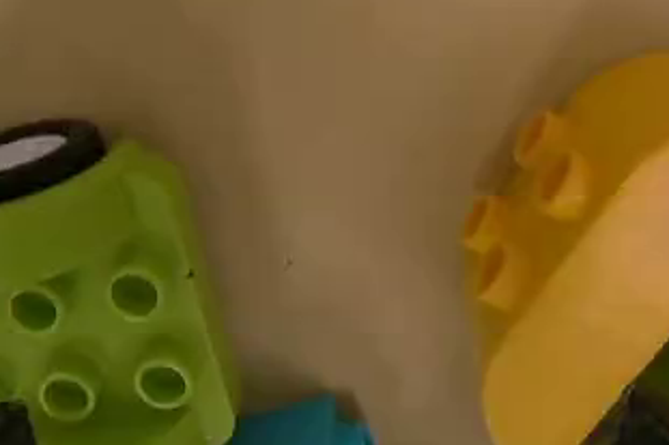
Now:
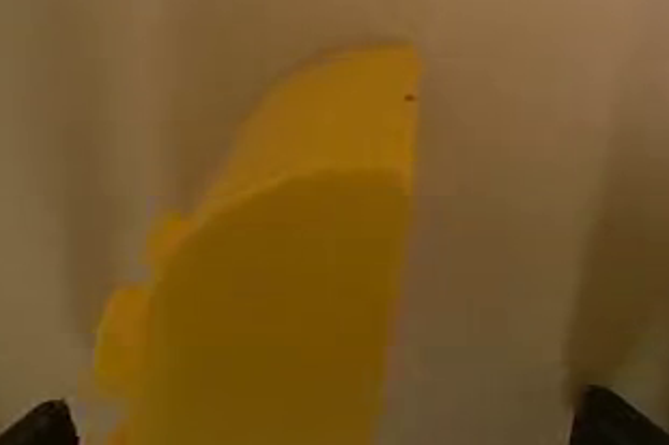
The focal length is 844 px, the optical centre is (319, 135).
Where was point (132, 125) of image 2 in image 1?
[507, 50]
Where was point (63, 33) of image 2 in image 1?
out of view
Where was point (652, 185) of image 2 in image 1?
out of view
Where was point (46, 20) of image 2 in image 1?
out of view
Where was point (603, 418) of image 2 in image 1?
on the gripper
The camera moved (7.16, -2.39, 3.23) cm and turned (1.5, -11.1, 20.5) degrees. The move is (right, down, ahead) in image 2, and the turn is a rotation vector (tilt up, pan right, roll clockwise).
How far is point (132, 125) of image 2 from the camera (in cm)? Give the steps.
Match in image 1: (507, 50)
Lens distortion: small
Without the rotation = (507, 50) rotated by (-1.5, 11.1, -20.5) degrees = (643, -27)
Parallax in x = 643 - 132 = 511 px
Pixels from centre = 643 - 319 = 324 px
Depth = (focal length · move right - pixels from centre · move ahead) / parallax = (844 · 7.16 - 324 · 3.23) / 511 = (6043.04 - 1046.52) / 511 = 4996.52 / 511 = 9.8 cm
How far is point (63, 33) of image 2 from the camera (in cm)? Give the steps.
Match in image 1: out of view, so can't triangulate
Depth by eye ≈ 9.5 cm
